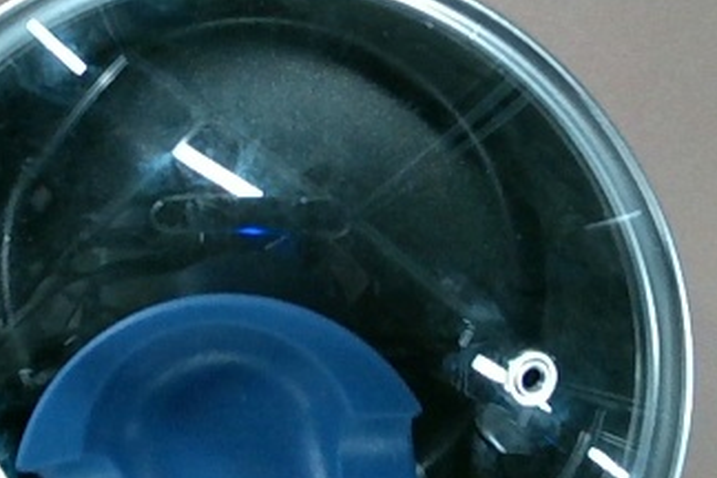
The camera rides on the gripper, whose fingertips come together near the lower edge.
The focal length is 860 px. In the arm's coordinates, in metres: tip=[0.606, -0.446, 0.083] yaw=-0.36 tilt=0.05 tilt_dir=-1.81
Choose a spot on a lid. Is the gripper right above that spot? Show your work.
Lid: pixel (299, 125)
Spot straight below the gripper: (245, 468)
Error right in the picture: about 0.012 m
Error up in the picture: about 0.063 m
Picture right, in the arm's axes = (cos(yaw), sin(yaw)) = (cos(-0.36), sin(-0.36)) = (0.936, -0.352)
Picture up, in the arm's axes = (-sin(yaw), cos(yaw)) = (0.352, 0.936)
Move = error right * picture right + error up * picture up = 0.012 * (0.936, -0.352) + 0.063 * (0.352, 0.936) = (0.033, 0.055) m
New position = tip + move = (0.606, -0.446) + (0.033, 0.055) = (0.639, -0.391) m
Distance to move = sqrt(0.033^2 + 0.055^2) = 0.064 m
Lined up (within 0.02 m)? 0.064 >= 0.02, so no
